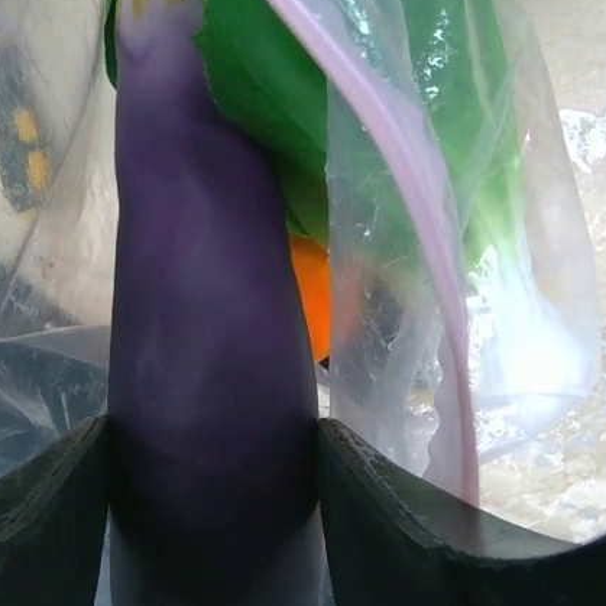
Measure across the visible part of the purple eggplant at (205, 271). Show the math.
True span ~ 4.0 cm
Edges: (116, 273), (293, 270)
Span in the image = sqrt((293 - 116)**2 + (273 - 270)**2) = 177 px
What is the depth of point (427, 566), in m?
0.06
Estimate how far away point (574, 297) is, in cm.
32.2
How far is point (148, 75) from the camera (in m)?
0.15
